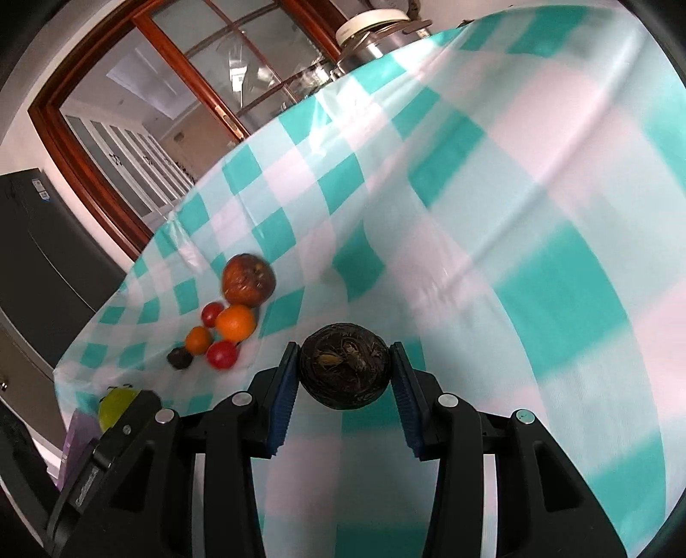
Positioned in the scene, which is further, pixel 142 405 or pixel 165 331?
pixel 165 331

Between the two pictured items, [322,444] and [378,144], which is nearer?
[322,444]

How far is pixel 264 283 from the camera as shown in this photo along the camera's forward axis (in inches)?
11.58

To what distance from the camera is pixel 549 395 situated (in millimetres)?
86

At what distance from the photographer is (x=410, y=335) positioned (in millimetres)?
161

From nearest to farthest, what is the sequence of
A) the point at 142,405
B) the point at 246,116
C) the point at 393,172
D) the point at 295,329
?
1. the point at 142,405
2. the point at 393,172
3. the point at 295,329
4. the point at 246,116

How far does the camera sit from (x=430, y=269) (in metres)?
0.154

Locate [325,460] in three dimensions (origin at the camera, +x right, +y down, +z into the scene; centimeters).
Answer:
(-1.1, 10.2, 13.1)

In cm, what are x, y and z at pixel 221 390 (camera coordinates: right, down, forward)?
(-12.8, 11.0, 24.1)

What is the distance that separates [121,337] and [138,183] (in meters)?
1.759

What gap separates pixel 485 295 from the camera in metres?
0.126

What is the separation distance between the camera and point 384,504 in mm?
95

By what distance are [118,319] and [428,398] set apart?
1.929 feet

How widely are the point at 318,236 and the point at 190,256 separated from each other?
25.2 centimetres

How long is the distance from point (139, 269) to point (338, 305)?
458 millimetres

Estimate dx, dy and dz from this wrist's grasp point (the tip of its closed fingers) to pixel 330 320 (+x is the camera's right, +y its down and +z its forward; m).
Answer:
(-0.012, -0.008, 0.090)

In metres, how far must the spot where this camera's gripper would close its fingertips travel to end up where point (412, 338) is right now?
0.052

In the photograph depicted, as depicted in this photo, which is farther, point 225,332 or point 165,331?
point 165,331

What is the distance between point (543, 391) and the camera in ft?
0.291

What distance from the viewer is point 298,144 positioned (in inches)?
11.46

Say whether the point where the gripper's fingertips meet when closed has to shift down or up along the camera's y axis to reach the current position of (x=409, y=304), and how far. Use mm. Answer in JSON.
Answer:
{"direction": "up", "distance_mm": 24}

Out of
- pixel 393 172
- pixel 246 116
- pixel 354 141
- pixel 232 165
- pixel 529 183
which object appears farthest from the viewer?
pixel 246 116

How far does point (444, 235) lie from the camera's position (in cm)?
13.7

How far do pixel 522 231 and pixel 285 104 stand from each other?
142.9 cm

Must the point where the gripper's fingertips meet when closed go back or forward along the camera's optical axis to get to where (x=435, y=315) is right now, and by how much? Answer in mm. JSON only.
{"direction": "forward", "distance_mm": 26}

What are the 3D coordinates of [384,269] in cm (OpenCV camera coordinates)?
(2.9, -1.2, 18.8)

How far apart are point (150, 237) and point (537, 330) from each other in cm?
152.0
